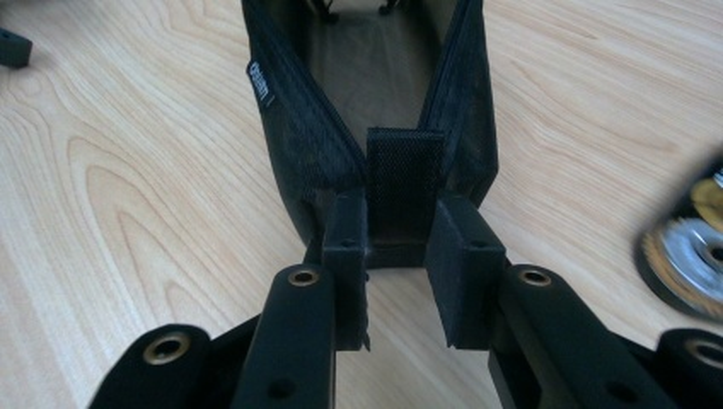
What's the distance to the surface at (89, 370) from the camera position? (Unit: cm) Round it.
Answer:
It's roughly 14 cm from the lens.
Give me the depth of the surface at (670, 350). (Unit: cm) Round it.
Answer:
Somewhere near 6 cm.
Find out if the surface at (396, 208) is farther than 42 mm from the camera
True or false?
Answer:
true
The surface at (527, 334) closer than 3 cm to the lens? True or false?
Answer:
false
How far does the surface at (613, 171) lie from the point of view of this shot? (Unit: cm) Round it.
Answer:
Looks like 18 cm.
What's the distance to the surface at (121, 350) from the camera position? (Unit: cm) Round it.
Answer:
That's 14 cm.
